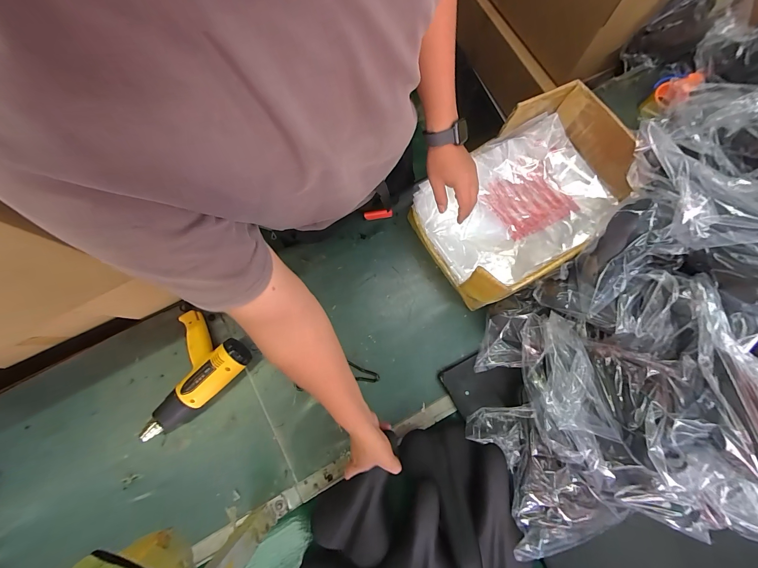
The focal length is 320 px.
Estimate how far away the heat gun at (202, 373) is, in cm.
73.8
